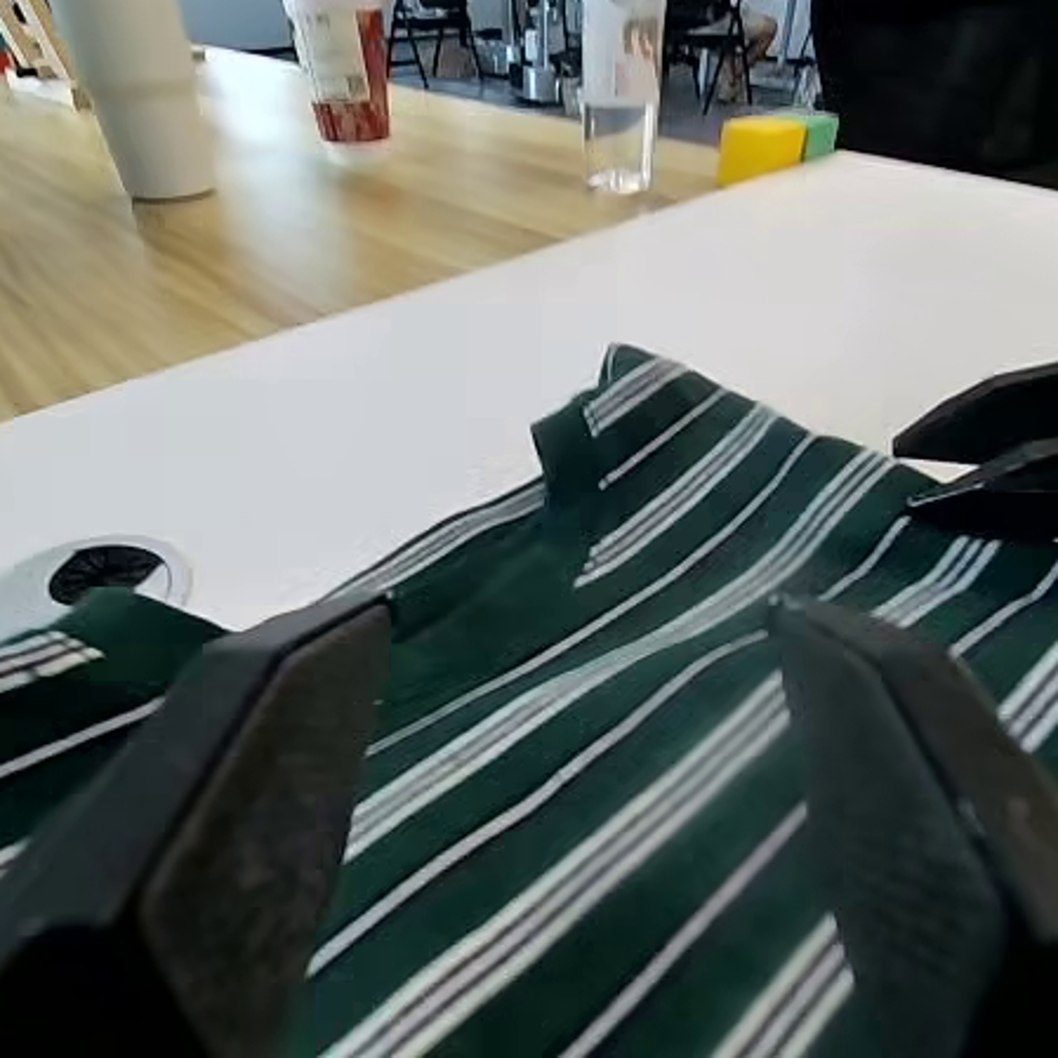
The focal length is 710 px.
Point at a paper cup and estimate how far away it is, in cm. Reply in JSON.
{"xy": [335, 45], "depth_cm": 54.6}
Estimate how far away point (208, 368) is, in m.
0.31
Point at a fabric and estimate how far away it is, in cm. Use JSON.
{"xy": [729, 703], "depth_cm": 18.2}
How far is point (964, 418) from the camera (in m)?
0.23
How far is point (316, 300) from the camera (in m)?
0.39
